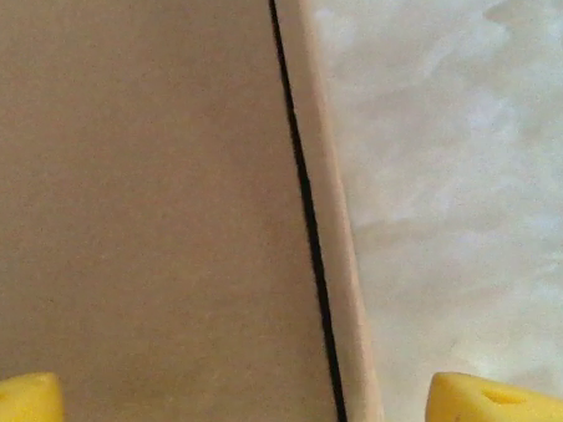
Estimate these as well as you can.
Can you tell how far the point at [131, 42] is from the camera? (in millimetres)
about 129 millimetres
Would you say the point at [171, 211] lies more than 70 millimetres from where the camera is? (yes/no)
yes
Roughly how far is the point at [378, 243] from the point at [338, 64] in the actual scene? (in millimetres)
about 54 millimetres
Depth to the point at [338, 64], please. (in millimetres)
about 148 millimetres
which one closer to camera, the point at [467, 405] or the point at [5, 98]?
the point at [467, 405]
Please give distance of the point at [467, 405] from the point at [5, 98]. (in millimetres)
about 134 millimetres
